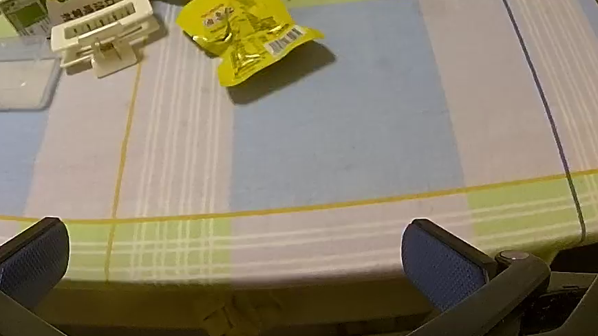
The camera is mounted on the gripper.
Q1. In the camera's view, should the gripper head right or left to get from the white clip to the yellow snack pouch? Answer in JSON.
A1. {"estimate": "right"}

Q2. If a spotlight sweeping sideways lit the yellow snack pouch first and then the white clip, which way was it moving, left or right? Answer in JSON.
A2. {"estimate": "left"}

